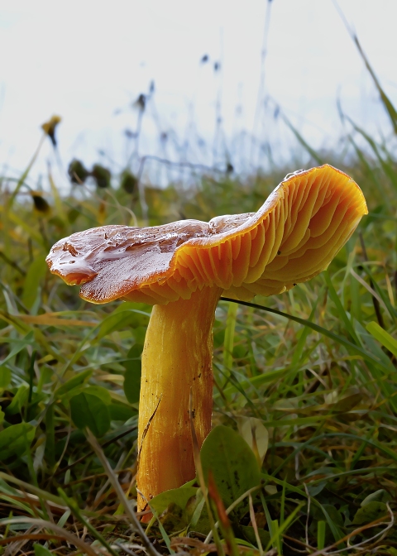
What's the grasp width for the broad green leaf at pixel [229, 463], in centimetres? approx. 1.1 cm
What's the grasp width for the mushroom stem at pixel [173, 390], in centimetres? approx. 1.6 cm
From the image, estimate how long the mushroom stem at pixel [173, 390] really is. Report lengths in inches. approx. 2.0 in
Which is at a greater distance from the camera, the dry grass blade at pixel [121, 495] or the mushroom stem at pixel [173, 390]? the mushroom stem
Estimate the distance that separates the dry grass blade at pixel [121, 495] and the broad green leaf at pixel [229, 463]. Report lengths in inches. approx. 1.4 in
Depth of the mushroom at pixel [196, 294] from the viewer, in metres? approx. 0.175 m
